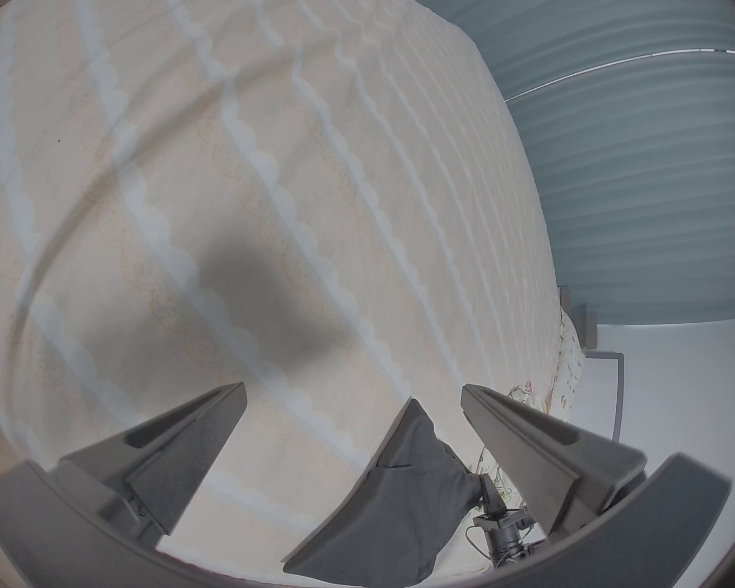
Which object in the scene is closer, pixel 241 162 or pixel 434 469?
pixel 241 162

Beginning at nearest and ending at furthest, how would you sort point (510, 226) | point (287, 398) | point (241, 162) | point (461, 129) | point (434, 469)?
point (241, 162)
point (287, 398)
point (434, 469)
point (461, 129)
point (510, 226)

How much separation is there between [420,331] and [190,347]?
0.655ft

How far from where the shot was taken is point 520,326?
20.46 inches

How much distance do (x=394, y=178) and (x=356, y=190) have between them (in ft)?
0.181

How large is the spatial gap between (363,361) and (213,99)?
8.62 inches

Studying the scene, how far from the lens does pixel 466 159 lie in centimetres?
33.6

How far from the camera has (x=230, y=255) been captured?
0.394 feet

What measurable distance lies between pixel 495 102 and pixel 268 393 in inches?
38.40

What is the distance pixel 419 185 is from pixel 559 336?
4.635 feet

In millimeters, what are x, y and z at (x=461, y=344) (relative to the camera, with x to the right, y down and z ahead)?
(124, 68, 300)

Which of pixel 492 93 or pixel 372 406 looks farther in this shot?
pixel 492 93

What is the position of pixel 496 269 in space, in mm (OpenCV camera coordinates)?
(231, -41, 394)

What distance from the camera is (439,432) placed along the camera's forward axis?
27.4 centimetres

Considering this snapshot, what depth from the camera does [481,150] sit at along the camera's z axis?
1.304ft

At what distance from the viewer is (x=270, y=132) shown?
130 millimetres

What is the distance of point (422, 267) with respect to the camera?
0.240 meters

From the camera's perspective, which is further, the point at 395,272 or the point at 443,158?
the point at 443,158

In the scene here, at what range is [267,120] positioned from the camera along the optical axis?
0.419 ft

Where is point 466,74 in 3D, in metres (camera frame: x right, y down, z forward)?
(0.269, -0.559, 0.433)

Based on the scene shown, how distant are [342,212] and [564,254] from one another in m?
1.752

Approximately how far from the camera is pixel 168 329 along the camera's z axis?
98mm

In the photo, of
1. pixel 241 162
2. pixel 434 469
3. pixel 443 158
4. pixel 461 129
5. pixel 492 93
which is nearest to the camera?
pixel 241 162
